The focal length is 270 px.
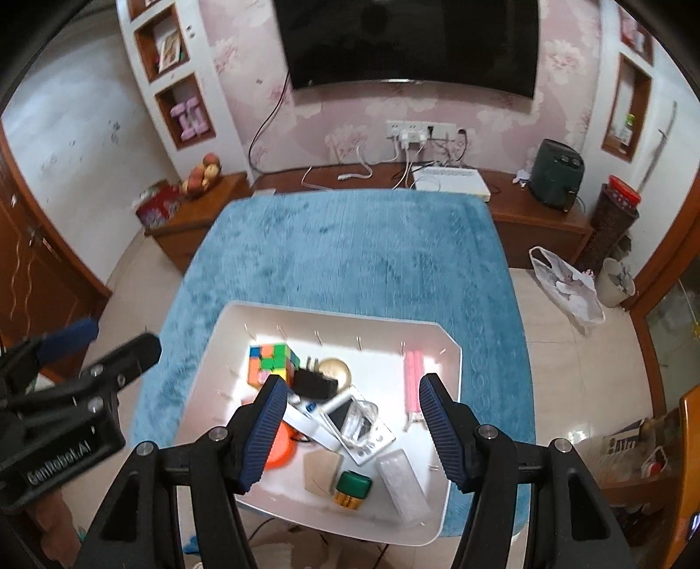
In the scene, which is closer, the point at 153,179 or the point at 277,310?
the point at 277,310

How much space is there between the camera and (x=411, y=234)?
0.496 metres

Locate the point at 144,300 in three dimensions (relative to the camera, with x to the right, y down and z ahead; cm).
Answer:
(-142.2, -6.1, 142.5)

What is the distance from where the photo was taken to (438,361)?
353 millimetres

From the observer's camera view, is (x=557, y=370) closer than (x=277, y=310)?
No

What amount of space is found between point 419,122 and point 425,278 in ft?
3.297

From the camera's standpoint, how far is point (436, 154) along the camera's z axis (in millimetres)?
1135

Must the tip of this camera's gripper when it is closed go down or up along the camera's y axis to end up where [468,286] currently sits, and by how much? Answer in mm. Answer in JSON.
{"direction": "up", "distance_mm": 75}

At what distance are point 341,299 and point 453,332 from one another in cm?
18.2

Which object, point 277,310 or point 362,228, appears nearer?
point 277,310

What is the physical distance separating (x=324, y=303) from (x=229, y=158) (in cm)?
118.6

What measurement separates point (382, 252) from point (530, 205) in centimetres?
98.0

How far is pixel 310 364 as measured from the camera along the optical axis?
37.8 centimetres

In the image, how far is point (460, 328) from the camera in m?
0.382

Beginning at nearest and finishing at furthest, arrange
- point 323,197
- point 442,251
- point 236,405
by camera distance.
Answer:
point 236,405, point 442,251, point 323,197

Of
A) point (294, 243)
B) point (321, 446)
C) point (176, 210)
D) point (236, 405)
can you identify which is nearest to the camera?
point (321, 446)

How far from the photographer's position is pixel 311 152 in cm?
120.9

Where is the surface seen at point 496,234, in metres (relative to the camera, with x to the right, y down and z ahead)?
(0.286, -0.150, 0.476)

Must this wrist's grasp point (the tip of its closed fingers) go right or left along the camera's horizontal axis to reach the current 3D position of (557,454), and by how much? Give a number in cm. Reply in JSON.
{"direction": "right", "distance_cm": 6.1}

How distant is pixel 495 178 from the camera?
1.096 metres

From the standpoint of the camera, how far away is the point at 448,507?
251 millimetres

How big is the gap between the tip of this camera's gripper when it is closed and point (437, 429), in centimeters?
5.0

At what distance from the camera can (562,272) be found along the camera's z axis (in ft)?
3.501

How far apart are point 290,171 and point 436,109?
0.820m

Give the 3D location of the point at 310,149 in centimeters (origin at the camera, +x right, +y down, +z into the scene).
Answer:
(-22.3, -81.3, 119.4)

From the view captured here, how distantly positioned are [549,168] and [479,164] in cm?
38.6

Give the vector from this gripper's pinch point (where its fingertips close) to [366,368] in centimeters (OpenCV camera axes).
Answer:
(1.6, 4.5, 23.7)
